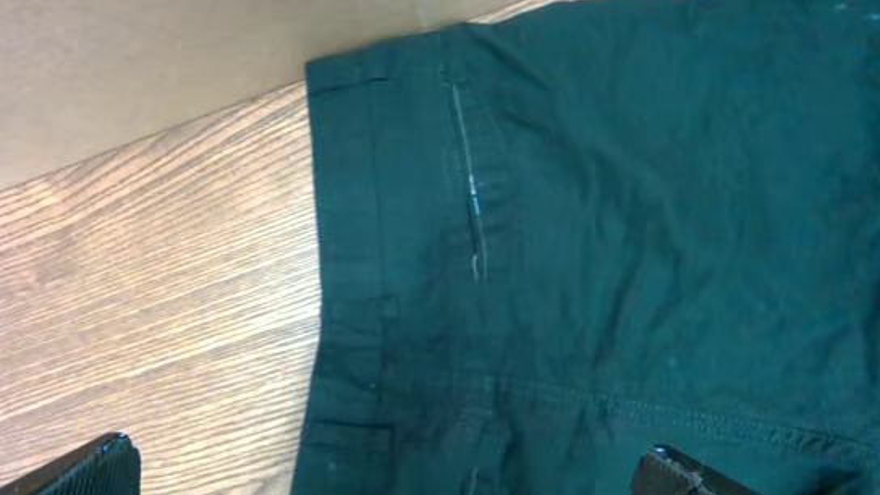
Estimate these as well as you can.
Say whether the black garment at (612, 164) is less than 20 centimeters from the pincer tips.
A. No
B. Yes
A
